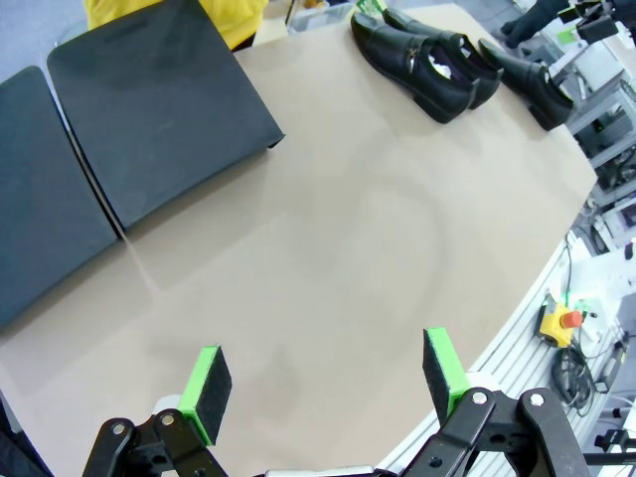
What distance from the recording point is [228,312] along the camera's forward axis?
0.40 m

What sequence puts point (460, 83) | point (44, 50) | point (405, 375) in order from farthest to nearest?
point (44, 50) > point (460, 83) > point (405, 375)

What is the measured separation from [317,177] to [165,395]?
336mm

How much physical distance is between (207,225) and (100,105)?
193mm

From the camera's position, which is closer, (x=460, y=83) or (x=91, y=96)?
(x=91, y=96)

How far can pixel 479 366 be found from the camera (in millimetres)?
619

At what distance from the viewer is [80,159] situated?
1.073 feet

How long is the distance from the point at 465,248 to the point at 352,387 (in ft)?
0.89

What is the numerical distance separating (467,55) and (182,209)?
0.57 meters

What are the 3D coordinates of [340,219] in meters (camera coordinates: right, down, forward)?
(0.028, -0.033, 0.477)

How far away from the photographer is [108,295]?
1.198ft

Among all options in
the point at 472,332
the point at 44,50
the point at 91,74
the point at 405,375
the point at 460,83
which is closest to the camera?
the point at 91,74

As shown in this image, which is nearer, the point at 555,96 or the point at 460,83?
the point at 460,83

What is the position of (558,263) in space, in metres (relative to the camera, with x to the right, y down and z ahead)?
(0.592, 0.049, 0.755)

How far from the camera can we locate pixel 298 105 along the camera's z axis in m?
0.51

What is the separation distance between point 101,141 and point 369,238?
1.155 feet

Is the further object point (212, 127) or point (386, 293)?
point (386, 293)

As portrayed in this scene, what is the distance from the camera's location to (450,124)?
1.957 feet

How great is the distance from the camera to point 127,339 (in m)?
0.36

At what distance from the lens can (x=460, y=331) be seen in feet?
1.57

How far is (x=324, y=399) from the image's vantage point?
0.40 metres

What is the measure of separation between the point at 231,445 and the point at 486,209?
518mm

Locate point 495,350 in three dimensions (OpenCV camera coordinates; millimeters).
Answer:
(353, 213, 645)
